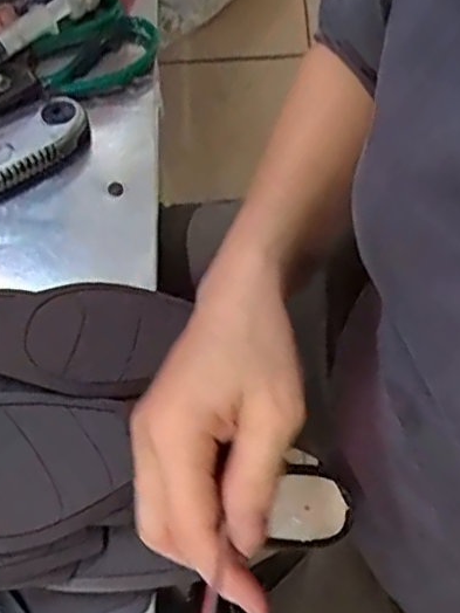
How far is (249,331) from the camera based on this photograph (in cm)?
30.4

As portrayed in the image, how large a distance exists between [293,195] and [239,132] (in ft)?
5.020

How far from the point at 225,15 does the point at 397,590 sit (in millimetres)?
1605

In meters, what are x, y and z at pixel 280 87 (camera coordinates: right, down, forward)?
(0.135, -0.588, 1.956)

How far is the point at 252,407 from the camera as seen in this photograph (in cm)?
29.3

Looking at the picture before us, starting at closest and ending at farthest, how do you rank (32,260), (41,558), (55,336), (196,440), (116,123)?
(196,440), (41,558), (55,336), (32,260), (116,123)

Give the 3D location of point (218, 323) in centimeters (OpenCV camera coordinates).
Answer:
(-0.5, 0.8, 31.7)

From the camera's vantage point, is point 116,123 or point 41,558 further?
point 116,123

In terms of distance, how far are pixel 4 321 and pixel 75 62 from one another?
0.797 feet

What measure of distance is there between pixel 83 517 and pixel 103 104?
0.309 m

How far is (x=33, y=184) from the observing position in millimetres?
493

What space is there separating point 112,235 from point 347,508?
0.230 m

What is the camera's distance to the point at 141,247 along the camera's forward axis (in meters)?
0.477

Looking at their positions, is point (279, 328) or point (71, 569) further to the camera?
point (71, 569)

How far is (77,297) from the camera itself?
42.4 centimetres

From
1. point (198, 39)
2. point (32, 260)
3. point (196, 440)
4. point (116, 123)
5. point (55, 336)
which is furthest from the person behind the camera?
point (198, 39)

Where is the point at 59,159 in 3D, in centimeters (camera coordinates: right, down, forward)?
(-11.8, -10.1, 49.9)

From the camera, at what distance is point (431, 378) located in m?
0.282

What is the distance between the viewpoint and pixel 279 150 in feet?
1.317

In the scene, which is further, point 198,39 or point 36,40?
point 198,39

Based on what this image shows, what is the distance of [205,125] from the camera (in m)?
1.736

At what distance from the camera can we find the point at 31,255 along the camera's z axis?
0.464 metres

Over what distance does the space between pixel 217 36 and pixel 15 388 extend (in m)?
1.538
